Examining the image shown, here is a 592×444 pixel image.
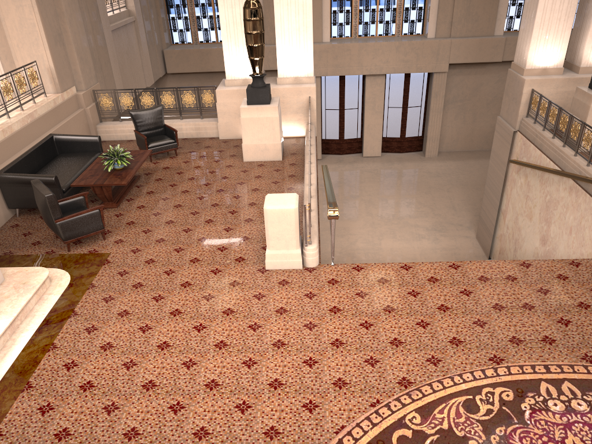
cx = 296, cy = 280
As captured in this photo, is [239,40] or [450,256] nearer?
[239,40]

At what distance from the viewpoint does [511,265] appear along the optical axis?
236 inches

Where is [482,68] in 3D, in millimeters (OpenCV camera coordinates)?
(5973, -6790, 16317)

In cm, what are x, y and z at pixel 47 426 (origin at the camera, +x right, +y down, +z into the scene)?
(-206, 121, 421)

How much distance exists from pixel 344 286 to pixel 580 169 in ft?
15.4

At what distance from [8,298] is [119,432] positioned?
95.8 inches

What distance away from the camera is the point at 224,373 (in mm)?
4652

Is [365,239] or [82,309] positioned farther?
[365,239]

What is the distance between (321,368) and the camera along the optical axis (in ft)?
15.3

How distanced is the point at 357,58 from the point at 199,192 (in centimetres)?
987

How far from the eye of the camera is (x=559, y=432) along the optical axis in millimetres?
3964

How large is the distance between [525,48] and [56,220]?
8921mm

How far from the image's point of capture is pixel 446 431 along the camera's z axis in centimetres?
402

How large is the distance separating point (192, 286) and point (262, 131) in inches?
162

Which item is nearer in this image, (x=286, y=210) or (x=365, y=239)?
(x=286, y=210)

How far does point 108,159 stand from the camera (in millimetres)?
7792

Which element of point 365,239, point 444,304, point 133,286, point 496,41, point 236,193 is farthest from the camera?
point 496,41

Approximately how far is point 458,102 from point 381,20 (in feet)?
12.0

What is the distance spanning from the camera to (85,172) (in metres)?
7.85

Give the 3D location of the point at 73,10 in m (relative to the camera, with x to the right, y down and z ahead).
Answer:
(-4.25, -5.17, 9.74)

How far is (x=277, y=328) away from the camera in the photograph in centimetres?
516

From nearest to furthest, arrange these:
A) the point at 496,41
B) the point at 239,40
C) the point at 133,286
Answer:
the point at 133,286, the point at 239,40, the point at 496,41

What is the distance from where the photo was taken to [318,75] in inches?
627
